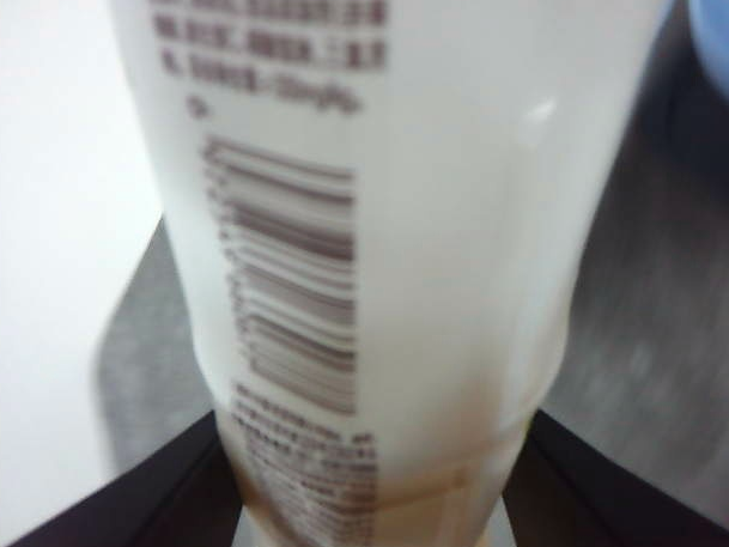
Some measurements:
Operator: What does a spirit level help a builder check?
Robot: It helps check whether a surface is perfectly horizontal or vertical.
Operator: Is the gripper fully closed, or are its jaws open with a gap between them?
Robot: The gripper's jaws are open, with a gap between them.
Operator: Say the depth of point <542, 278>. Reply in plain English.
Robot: 0.228 m, roughly.
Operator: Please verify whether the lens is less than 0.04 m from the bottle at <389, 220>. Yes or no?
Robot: no
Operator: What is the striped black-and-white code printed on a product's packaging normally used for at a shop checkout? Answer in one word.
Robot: Scanning
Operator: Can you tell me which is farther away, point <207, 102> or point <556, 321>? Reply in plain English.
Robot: Point <556, 321>, it's more distant.
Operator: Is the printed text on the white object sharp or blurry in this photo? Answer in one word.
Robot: Blurry
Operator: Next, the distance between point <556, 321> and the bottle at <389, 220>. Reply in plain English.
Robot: About 0.183 m.
